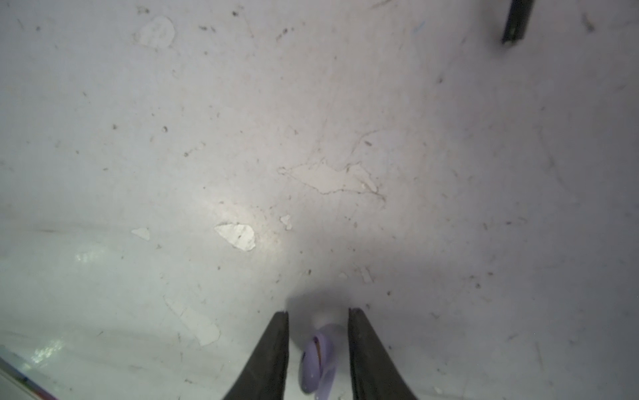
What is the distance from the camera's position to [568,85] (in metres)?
0.078

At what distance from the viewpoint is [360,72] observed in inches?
3.32

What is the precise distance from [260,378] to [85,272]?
108mm

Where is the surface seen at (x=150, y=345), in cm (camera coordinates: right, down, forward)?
(-8.1, 7.0, 10.9)

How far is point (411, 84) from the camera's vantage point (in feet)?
0.273

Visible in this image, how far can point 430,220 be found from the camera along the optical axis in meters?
0.089

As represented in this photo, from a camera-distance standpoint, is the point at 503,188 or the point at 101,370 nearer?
the point at 503,188

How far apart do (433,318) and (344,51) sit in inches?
4.17

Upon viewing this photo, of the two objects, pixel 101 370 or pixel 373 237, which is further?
pixel 101 370

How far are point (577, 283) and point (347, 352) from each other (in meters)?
0.094

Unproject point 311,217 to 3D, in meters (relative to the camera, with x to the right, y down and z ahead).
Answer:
(-0.002, 0.009, 0.093)

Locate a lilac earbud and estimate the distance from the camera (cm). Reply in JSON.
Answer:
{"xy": [315, 360], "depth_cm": 8.8}

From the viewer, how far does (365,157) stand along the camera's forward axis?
0.289 feet

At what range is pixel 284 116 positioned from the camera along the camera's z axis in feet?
0.292

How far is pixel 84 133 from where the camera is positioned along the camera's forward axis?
0.099m

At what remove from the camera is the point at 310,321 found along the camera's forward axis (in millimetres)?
99

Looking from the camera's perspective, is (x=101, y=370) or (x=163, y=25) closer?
(x=163, y=25)

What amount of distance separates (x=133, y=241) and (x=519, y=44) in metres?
0.172
